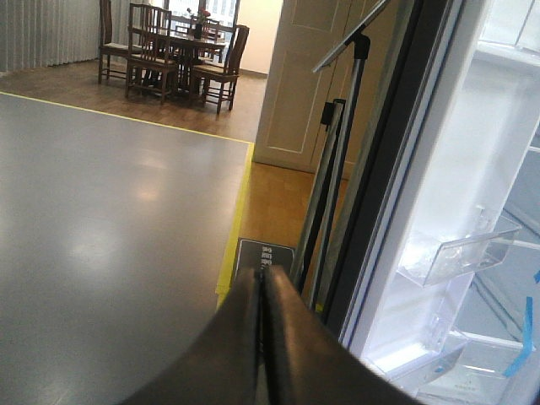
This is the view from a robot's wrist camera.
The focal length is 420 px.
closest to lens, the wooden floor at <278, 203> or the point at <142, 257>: The point at <142, 257>
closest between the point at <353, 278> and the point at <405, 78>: The point at <405, 78>
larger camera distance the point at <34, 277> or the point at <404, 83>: The point at <34, 277>
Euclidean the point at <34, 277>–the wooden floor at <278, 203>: 60.4 inches
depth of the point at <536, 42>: 26.7 inches
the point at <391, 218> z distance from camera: 27.1 inches
